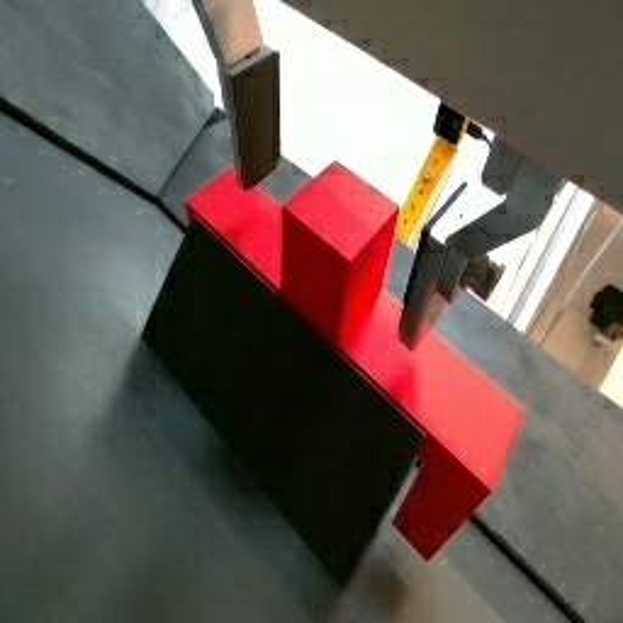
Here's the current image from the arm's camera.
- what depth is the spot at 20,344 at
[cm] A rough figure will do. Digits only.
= 12
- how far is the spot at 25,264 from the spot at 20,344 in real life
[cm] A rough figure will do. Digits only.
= 5
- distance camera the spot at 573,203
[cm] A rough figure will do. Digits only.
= 49
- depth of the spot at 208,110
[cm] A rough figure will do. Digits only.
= 61
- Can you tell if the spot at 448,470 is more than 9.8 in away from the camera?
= no
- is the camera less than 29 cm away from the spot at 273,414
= yes
